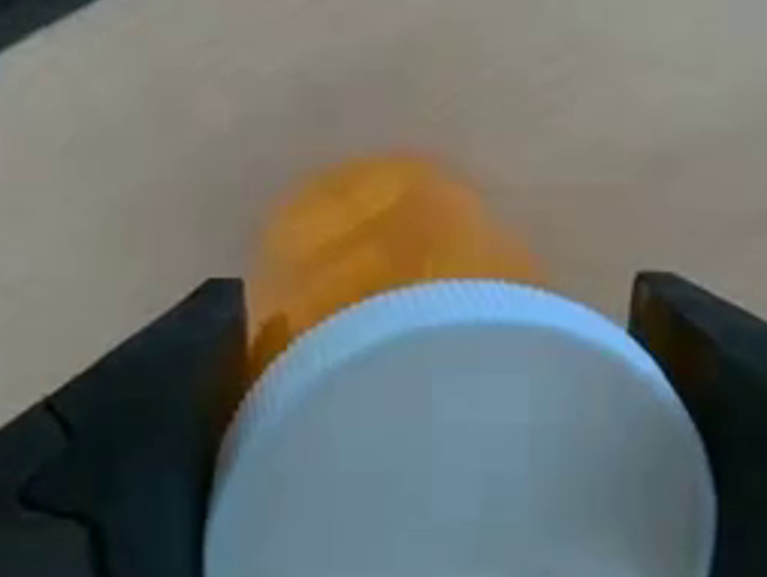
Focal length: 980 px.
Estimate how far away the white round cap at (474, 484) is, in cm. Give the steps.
Actual size ≈ 4.0 cm
Opposite edges: (218, 484), (711, 484)
Size in pixels = 711 - 218 = 493 px
Depth = focal length * actual size / size in pixels = 980 * 4.0 / 493 = 8.0 cm
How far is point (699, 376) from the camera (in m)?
0.088
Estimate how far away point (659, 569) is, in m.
0.080
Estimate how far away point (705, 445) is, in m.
0.085
